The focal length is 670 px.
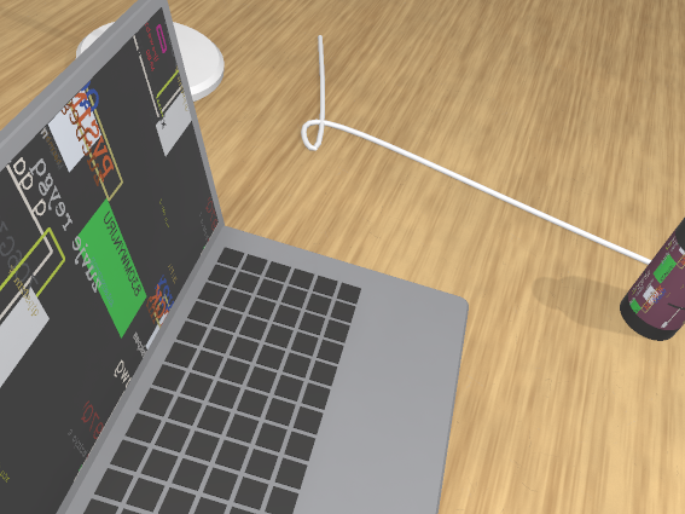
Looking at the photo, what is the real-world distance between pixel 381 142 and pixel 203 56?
0.659 ft

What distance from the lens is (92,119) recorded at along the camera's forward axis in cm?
35.6

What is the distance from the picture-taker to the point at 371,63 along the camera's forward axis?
765 millimetres

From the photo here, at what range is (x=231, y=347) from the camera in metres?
0.464

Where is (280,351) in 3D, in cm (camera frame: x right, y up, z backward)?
(-4.3, -6.6, -46.8)

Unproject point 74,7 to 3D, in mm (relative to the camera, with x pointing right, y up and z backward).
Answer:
(-289, 268, -736)

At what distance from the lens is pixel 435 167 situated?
65.1cm

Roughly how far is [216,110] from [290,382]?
1.045 feet

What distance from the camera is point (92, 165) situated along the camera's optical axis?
1.182 feet

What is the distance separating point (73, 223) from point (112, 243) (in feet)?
0.131

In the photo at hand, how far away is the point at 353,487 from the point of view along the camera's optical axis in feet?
1.347

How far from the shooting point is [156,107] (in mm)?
417

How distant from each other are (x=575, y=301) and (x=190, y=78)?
0.415 m

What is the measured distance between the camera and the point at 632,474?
0.463 m

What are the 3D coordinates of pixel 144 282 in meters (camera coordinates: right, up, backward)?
(-0.125, -0.016, -0.428)

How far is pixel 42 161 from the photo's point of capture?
322 millimetres
